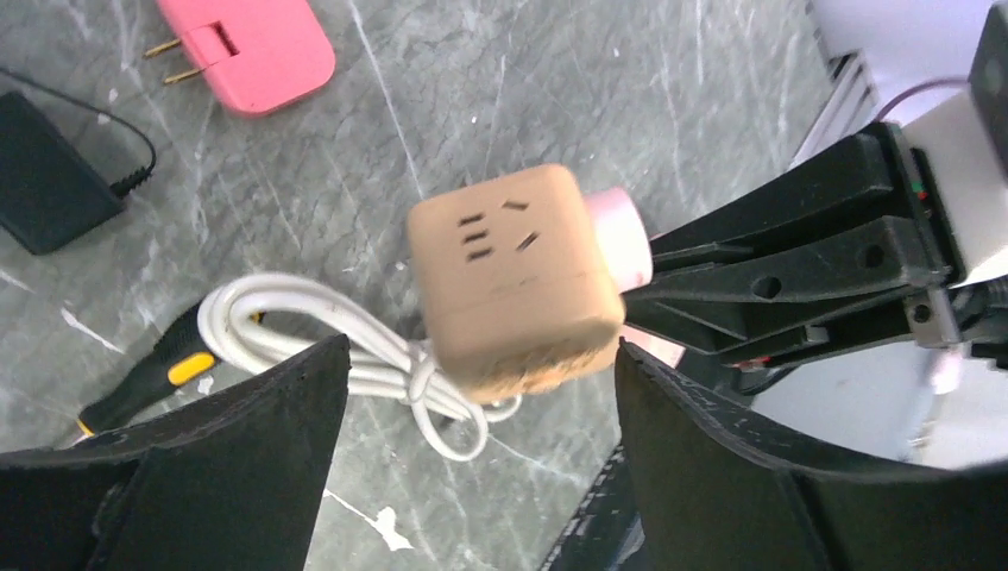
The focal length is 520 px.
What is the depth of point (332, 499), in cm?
27.5
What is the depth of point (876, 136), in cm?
17.2
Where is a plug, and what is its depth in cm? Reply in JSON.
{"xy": [520, 292], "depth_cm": 14.5}
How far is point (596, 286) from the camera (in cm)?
14.4
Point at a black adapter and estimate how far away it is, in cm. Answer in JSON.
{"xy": [57, 199], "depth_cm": 18.5}
